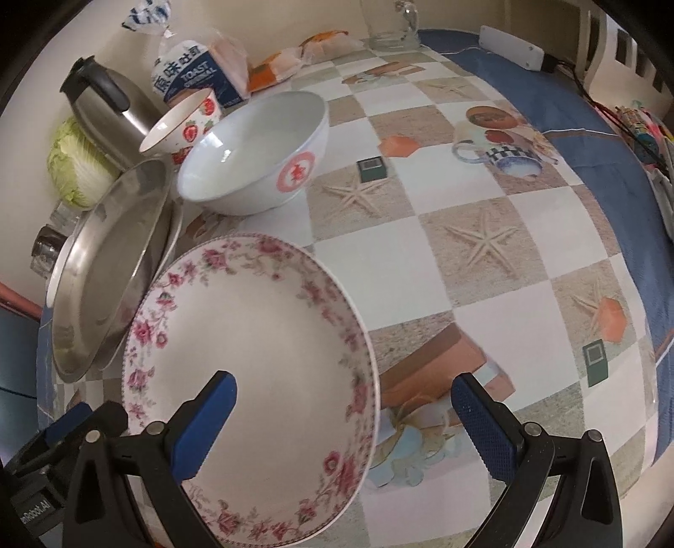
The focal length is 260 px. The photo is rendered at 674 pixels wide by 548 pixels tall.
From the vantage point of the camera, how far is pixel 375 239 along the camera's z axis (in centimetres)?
15.0

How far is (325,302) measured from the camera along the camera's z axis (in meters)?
0.12

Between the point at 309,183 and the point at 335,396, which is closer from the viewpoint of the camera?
the point at 335,396

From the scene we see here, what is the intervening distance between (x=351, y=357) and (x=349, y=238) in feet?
0.24

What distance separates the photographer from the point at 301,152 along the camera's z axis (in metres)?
0.12

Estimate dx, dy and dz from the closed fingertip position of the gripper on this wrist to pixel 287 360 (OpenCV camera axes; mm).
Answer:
(-30, -3, 4)

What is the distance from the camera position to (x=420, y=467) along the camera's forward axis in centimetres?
10.3

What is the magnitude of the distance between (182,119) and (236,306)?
298 mm

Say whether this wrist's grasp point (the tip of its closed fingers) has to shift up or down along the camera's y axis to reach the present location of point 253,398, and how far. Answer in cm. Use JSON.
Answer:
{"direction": "down", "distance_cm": 2.0}

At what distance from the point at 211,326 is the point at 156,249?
0.222 ft

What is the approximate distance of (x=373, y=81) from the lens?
8.61 inches

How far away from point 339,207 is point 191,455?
0.519 ft

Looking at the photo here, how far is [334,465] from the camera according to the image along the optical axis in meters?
0.10

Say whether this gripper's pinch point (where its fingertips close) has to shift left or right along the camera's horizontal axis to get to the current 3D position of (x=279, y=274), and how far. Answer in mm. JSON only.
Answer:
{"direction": "left", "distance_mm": 36}

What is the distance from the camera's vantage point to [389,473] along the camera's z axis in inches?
4.14

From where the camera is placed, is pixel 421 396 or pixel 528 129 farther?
pixel 528 129

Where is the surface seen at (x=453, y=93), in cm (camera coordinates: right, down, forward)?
(11.3, -20.6, 18.3)

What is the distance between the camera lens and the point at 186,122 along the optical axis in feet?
0.60

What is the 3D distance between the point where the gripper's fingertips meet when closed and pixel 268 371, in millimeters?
42

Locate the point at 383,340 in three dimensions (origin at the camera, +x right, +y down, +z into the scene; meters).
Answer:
(0.021, 0.022, 0.130)

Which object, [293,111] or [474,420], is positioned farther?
[293,111]

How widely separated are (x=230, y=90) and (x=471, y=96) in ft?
1.05

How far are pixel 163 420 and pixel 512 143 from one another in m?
0.34

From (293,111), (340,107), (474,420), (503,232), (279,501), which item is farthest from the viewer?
(340,107)

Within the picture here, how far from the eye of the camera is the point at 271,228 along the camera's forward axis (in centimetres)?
17.4

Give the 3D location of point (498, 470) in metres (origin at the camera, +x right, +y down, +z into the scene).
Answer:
(0.050, 0.056, 0.057)

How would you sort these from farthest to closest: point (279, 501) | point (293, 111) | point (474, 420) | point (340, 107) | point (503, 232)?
point (340, 107) → point (293, 111) → point (503, 232) → point (279, 501) → point (474, 420)
